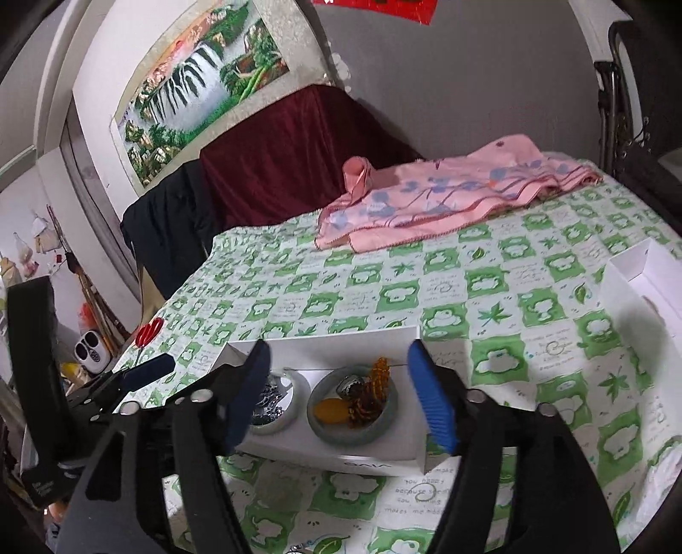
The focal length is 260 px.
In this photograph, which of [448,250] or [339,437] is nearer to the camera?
[339,437]

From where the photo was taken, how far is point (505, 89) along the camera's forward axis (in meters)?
0.433

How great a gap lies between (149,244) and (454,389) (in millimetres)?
1142

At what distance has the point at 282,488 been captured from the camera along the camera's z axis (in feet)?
0.463

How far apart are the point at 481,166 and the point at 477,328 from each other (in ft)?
1.462

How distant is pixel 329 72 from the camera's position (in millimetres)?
543

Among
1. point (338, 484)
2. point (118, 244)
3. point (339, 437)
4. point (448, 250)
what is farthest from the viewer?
point (118, 244)

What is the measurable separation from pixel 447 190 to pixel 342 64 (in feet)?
1.629

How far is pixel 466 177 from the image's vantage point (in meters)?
0.428

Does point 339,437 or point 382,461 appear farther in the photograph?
point 339,437

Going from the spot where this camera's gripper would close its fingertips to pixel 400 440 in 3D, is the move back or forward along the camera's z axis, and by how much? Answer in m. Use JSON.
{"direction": "forward", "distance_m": 0.019}

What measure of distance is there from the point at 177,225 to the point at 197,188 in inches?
6.51

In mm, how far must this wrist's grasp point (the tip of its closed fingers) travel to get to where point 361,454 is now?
85

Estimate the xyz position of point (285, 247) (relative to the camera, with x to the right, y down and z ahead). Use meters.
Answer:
(-0.101, -0.061, 0.492)

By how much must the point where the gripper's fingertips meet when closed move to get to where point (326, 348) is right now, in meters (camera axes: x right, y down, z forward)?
(-0.010, 0.018, 0.075)

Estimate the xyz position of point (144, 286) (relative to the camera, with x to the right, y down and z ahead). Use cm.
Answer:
(-84.1, 3.1, 90.8)

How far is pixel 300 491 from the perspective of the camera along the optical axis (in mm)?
136

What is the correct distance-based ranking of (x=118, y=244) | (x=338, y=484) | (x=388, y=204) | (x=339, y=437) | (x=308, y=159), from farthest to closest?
1. (x=118, y=244)
2. (x=308, y=159)
3. (x=388, y=204)
4. (x=339, y=437)
5. (x=338, y=484)

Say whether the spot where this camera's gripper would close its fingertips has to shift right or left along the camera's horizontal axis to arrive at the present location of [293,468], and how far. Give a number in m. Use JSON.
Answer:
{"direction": "left", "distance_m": 0.035}

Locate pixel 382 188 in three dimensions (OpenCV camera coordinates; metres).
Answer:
(0.088, -0.183, 0.501)

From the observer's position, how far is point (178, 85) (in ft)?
2.039

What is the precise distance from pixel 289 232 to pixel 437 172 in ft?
1.193

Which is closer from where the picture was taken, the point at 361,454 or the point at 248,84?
the point at 361,454

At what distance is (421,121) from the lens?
0.579m

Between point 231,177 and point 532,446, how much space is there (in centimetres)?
74.1

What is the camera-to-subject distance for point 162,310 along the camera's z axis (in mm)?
505

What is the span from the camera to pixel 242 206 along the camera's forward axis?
66.3 centimetres
